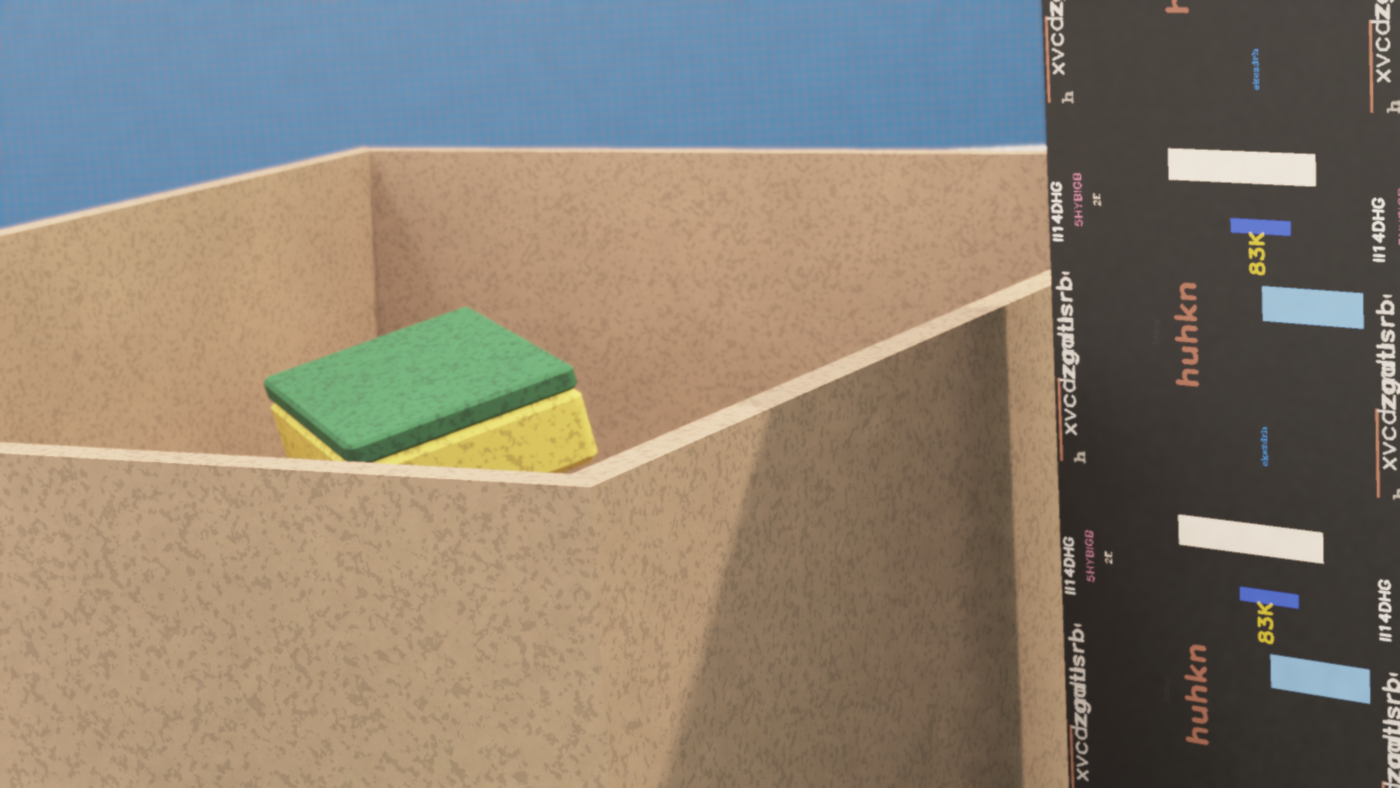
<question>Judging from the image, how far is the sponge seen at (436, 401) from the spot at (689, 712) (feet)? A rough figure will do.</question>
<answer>1 foot</answer>
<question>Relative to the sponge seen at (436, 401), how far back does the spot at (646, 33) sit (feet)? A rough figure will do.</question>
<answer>10 feet</answer>
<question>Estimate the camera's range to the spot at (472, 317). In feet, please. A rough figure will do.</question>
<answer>3 feet</answer>
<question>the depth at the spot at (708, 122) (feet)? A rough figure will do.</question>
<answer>13 feet</answer>
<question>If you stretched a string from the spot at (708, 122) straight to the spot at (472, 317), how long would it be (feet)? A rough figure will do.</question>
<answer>10 feet</answer>
